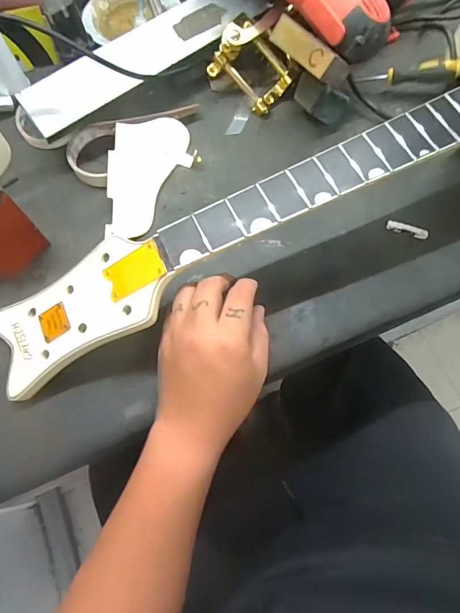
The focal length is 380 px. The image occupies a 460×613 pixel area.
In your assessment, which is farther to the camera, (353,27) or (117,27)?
(117,27)

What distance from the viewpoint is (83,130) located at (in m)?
0.464

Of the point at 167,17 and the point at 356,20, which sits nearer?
the point at 356,20

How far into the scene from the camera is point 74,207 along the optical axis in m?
0.447

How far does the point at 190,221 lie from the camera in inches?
13.21

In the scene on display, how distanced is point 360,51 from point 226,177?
19.5 cm

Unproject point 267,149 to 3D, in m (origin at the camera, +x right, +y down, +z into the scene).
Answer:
(0.047, -0.195, 0.474)

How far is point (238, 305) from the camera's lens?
0.316 metres

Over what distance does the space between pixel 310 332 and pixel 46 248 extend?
298mm

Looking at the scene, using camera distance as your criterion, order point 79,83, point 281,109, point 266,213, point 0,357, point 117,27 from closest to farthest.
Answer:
point 266,213 → point 0,357 → point 79,83 → point 281,109 → point 117,27

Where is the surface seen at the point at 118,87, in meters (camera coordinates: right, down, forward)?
(-0.130, -0.255, 0.445)

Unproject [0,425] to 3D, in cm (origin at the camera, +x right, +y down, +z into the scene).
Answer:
(-22.3, 11.6, 37.0)

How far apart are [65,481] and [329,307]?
93.6 cm

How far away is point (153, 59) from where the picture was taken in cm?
44.5

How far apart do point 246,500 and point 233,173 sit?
17.85 inches

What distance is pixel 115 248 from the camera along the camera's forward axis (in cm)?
35.6

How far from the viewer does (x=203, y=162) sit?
1.528 feet

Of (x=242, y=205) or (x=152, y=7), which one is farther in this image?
(x=152, y=7)

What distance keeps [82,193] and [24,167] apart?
86 millimetres

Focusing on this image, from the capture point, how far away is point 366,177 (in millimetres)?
335

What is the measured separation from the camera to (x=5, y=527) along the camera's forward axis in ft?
2.716

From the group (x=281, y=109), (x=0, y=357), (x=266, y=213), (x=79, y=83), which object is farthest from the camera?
(x=281, y=109)

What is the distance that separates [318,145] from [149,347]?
319 mm
